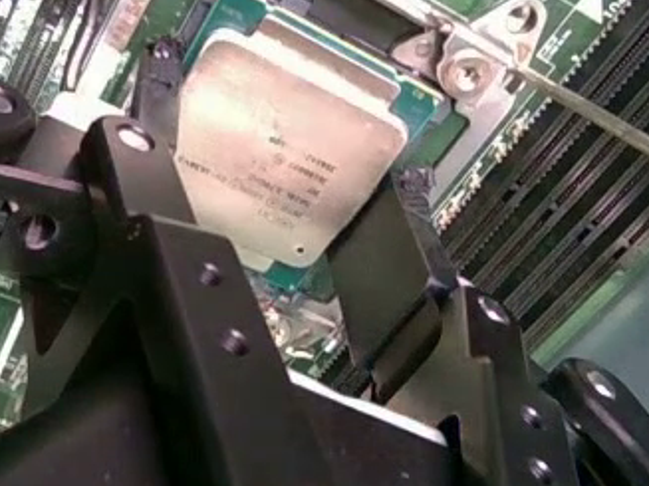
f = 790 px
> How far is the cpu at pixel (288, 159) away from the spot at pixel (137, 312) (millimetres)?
66
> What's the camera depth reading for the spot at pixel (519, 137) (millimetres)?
162
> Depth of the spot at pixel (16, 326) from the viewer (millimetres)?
175
